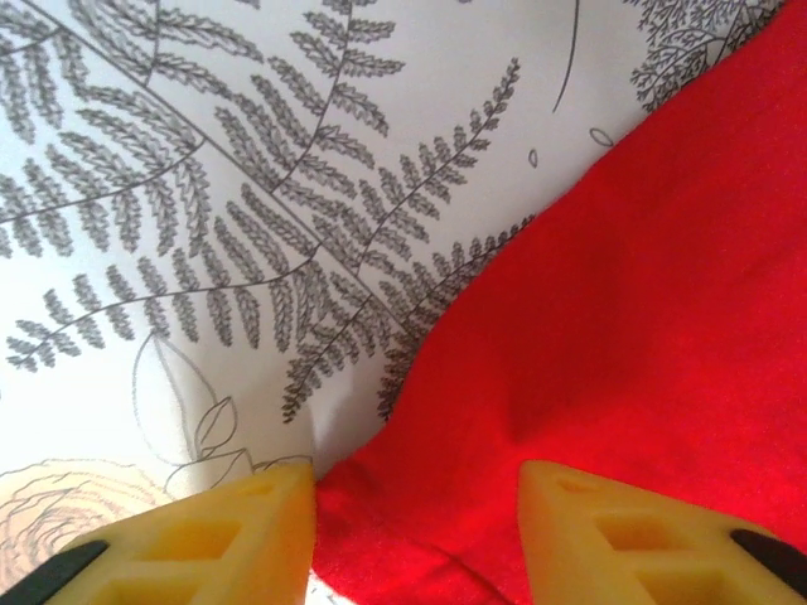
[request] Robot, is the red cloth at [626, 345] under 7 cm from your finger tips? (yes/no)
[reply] yes
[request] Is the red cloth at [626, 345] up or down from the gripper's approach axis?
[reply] up
